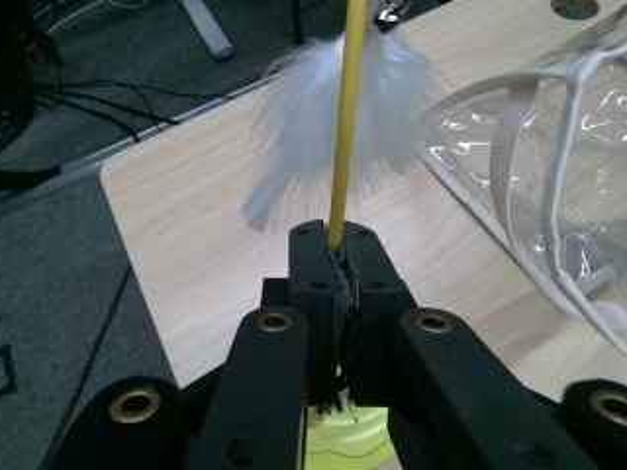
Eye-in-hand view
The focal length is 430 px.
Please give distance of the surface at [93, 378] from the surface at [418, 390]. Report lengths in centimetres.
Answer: 105.7
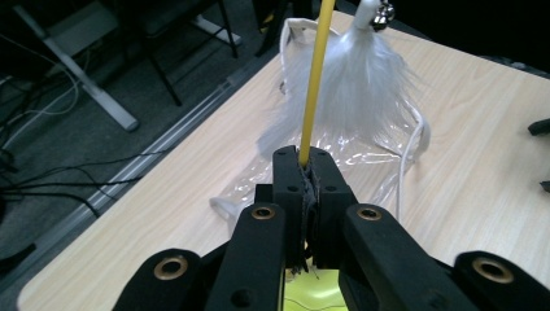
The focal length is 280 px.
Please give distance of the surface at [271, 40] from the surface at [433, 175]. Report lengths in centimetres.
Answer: 126.9
